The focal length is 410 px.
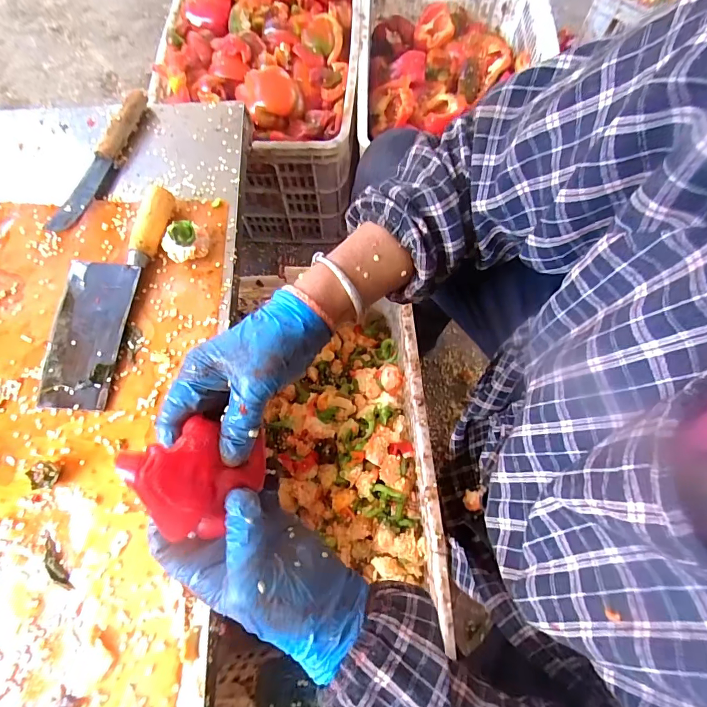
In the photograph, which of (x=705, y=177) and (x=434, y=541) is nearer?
(x=705, y=177)

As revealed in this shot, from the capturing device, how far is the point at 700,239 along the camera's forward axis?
0.173 metres

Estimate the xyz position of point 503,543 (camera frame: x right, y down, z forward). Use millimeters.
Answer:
(105, 132, 287)

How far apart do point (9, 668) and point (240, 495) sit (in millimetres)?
303

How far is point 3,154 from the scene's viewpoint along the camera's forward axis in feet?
1.841

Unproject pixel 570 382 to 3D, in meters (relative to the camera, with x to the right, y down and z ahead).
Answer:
(0.131, 0.018, 0.249)

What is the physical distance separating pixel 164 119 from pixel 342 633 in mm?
651

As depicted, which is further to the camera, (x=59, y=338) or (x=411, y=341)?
(x=411, y=341)

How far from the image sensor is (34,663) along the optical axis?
35.9 cm

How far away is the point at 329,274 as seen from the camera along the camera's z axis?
0.312 metres

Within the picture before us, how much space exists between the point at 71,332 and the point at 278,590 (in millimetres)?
384

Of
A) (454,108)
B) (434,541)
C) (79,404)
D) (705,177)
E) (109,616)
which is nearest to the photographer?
(705,177)

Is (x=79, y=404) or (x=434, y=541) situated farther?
(x=434, y=541)

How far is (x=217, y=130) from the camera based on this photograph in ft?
1.875

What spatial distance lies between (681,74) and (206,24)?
942mm

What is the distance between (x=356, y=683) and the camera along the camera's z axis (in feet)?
0.801

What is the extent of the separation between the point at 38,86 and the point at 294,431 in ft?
4.313

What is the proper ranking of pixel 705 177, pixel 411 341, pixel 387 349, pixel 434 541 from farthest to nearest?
pixel 387 349
pixel 411 341
pixel 434 541
pixel 705 177

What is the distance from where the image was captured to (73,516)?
405 mm

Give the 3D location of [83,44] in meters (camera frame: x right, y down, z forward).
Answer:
(-0.793, -0.907, 1.214)

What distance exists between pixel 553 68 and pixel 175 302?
0.418 metres

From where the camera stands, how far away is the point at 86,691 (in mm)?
347

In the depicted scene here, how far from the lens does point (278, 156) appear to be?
71.8 centimetres
